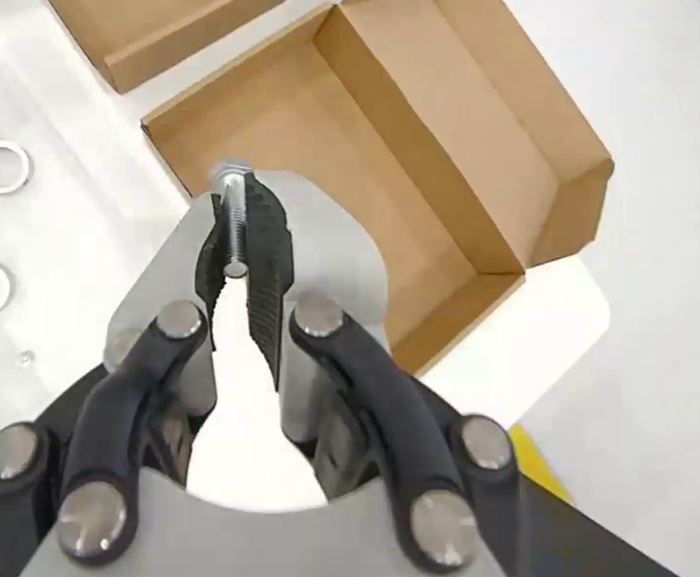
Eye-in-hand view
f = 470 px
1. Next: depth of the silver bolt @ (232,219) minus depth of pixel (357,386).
3.9cm
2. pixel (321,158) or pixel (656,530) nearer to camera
pixel (321,158)
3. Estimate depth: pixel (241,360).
45.9cm
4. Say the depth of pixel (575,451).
154.8cm
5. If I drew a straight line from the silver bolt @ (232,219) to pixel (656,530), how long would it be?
198.8cm
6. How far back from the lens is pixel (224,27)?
40.7cm
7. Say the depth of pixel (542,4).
140.9cm
